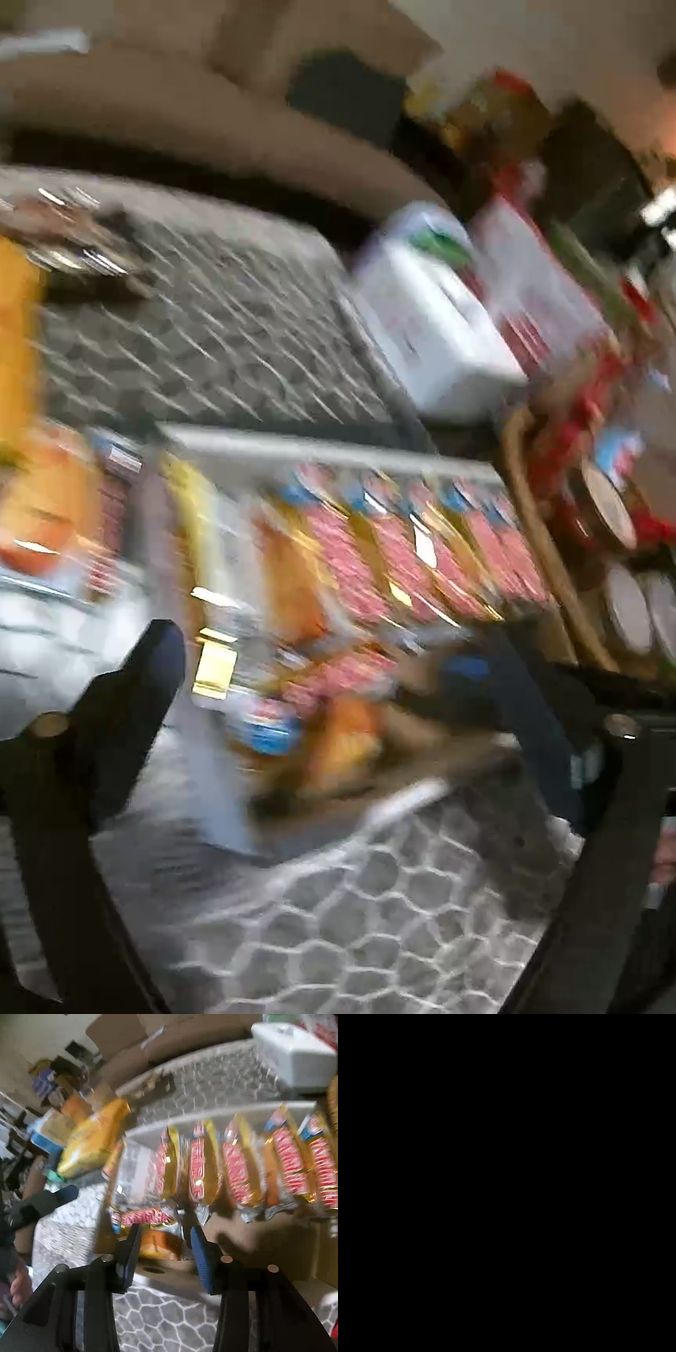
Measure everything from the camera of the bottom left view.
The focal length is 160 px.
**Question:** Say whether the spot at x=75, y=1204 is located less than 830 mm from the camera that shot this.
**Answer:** yes

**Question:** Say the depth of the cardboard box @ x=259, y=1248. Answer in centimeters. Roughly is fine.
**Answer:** 14 cm

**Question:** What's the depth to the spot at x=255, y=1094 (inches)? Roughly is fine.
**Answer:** 8 in

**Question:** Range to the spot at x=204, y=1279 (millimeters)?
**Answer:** 73 mm

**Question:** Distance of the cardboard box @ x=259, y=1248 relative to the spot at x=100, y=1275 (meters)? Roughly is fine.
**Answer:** 0.15 m

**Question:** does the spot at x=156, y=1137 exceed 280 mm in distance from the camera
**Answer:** no

